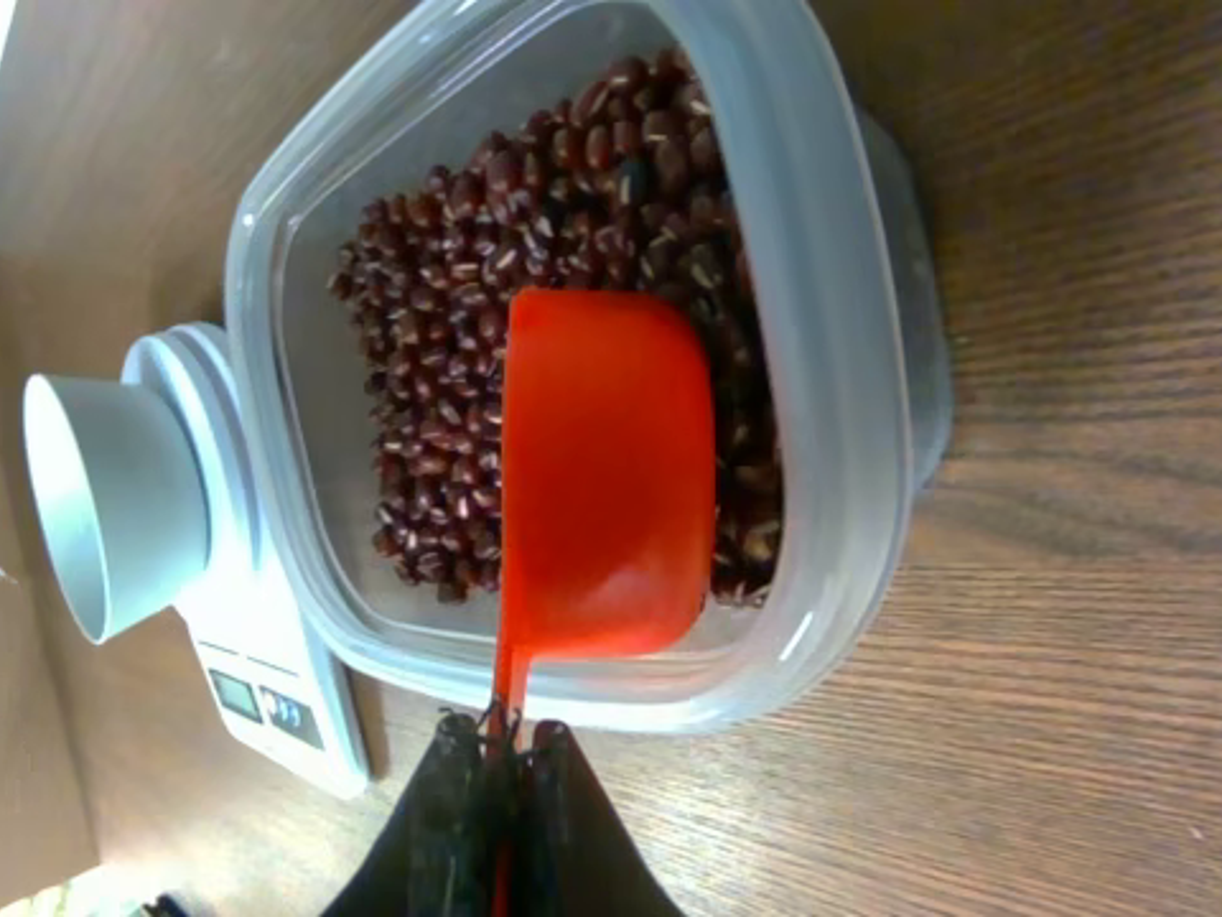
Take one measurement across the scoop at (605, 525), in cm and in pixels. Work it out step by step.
Real size ≈ 5.0 cm
Endpoints: (600, 655), (616, 294)
Apparent size = √((616 − 600)² + (655 − 294)²) = 361 px
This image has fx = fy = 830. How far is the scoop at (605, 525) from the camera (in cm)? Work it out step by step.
Depth = focal length × real size / apparent size = 830 × 5.0 / 361 = 11.5 cm
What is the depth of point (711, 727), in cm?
11.6
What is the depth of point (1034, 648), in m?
0.15
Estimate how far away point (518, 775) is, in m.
0.08
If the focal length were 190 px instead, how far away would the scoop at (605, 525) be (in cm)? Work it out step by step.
Depth = focal length × real size / apparent size = 190 × 5.0 / 361 = 2.6 cm
